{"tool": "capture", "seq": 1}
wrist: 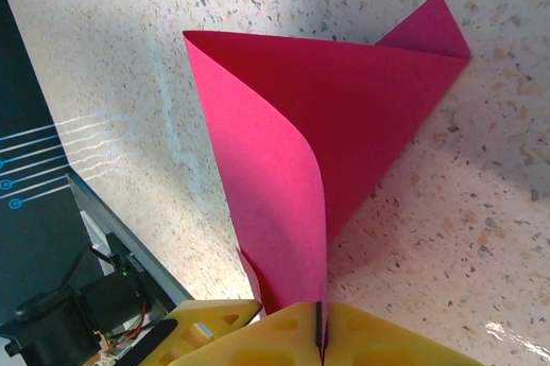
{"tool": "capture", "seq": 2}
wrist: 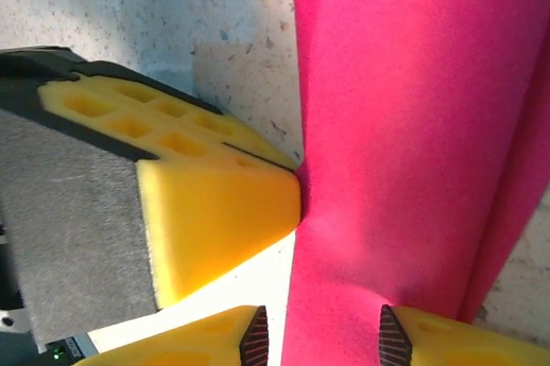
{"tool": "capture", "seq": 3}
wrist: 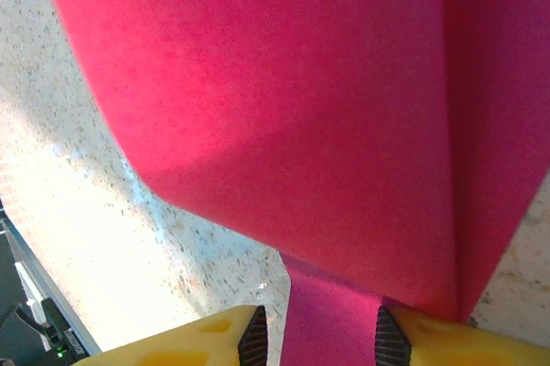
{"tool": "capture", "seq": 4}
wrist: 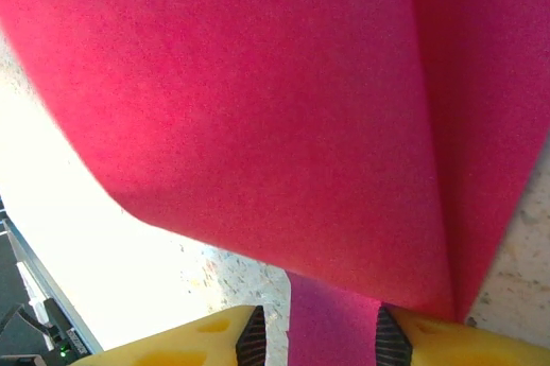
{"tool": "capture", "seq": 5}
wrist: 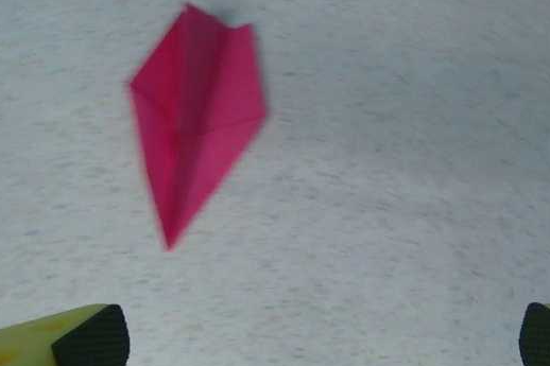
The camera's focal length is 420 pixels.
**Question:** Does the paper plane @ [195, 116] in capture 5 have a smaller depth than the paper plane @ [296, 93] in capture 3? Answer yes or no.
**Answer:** No

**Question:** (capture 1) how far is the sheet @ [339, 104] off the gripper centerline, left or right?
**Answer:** 0.004 m to the right

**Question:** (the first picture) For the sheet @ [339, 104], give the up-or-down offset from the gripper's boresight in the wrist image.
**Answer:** 0.042 m up

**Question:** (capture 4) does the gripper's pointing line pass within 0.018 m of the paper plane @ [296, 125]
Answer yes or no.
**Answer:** No

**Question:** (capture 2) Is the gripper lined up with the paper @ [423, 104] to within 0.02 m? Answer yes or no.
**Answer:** No

